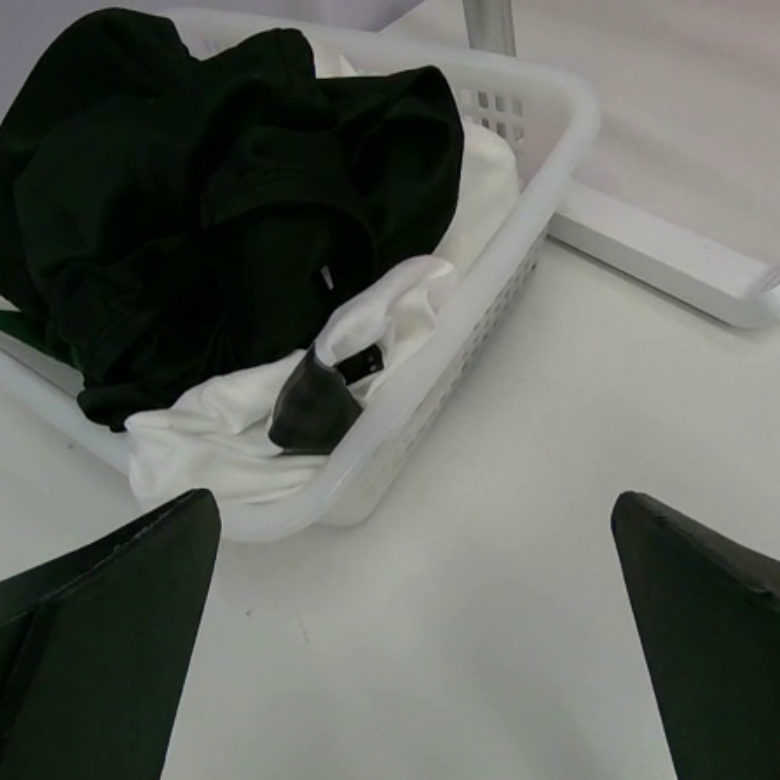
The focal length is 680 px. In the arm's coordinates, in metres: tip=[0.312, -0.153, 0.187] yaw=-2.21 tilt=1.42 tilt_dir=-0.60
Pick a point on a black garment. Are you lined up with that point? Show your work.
Black garment: pixel (177, 196)
Where the gripper would land if it went straight down: (530, 674)
Offset right in the picture ≈ -0.104 m
Offset up in the picture ≈ 0.151 m
Picture right, in the arm's axes = (cos(yaw), sin(yaw)) = (cos(-2.21), sin(-2.21)) = (-0.597, -0.803)
Picture up, in the arm's axes = (-sin(yaw), cos(yaw)) = (0.803, -0.597)
Move = offset right × picture right + offset up × picture up = -0.104 × (-0.597, -0.803) + 0.151 × (0.803, -0.597) = (0.183, -0.007) m
Target = tip + move = (0.312, -0.153) + (0.183, -0.007) = (0.495, -0.160) m
Distance to move = √(0.183² + (-0.007)²) = 0.183 m
Lined up (within 0.02 m)? 0.183 ≥ 0.02, so no
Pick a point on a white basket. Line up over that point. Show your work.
White basket: pixel (541, 109)
Where the gripper would land if it went straight down: (530, 674)
Offset right in the picture ≈ 0.037 m
Offset up in the picture ≈ 0.240 m
Picture right, in the arm's axes = (cos(yaw), sin(yaw)) = (cos(-2.21), sin(-2.21)) = (-0.597, -0.803)
Picture up, in the arm's axes = (-sin(yaw), cos(yaw)) = (0.803, -0.597)
Move = offset right × picture right + offset up × picture up = 0.037 × (-0.597, -0.803) + 0.240 × (0.803, -0.597) = (0.171, -0.173) m
Target = tip + move = (0.312, -0.153) + (0.171, -0.173) = (0.483, -0.326) m
Distance to move = √(0.171² + (-0.173)²) = 0.243 m
Already lined up (within 0.02 m)? 0.243 ≥ 0.02, so no
